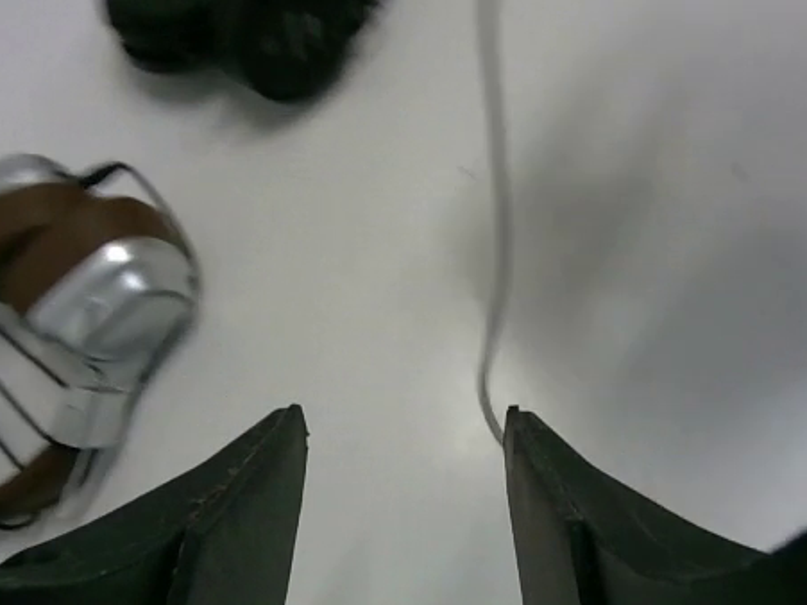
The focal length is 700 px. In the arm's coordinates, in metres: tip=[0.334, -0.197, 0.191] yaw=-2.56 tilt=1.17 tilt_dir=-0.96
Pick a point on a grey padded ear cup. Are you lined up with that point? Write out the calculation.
Grey padded ear cup: pixel (160, 4)
Spot straight below the gripper: (450, 498)
Error right in the image: about -0.136 m
Error up in the image: about 0.235 m
Image right, in the arm's axes = (cos(yaw), sin(yaw)) = (cos(-2.56), sin(-2.56)) = (-0.836, -0.549)
Image up, in the arm's axes = (-sin(yaw), cos(yaw)) = (0.549, -0.836)
Move = error right * image right + error up * image up = -0.136 * (-0.836, -0.549) + 0.235 * (0.549, -0.836) = (0.243, -0.122) m
Target = tip + move = (0.334, -0.197) + (0.243, -0.122) = (0.577, -0.319) m
Distance to move = sqrt(0.243^2 + (-0.122)^2) = 0.272 m
Lined up (within 0.02 m)? 0.272 >= 0.02, so no
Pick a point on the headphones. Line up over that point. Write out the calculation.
Headphones: pixel (278, 18)
Spot straight below the gripper: (450, 498)
Error right in the image: about -0.076 m
Error up in the image: about 0.223 m
Image right, in the arm's axes = (cos(yaw), sin(yaw)) = (cos(-2.56), sin(-2.56)) = (-0.836, -0.549)
Image up, in the arm's axes = (-sin(yaw), cos(yaw)) = (0.549, -0.836)
Move = error right * image right + error up * image up = -0.076 * (-0.836, -0.549) + 0.223 * (0.549, -0.836) = (0.186, -0.145) m
Target = tip + move = (0.334, -0.197) + (0.186, -0.145) = (0.520, -0.342) m
Distance to move = sqrt(0.186^2 + (-0.145)^2) = 0.236 m
Lined up before moving (within 0.02 m)? 0.236 >= 0.02, so no
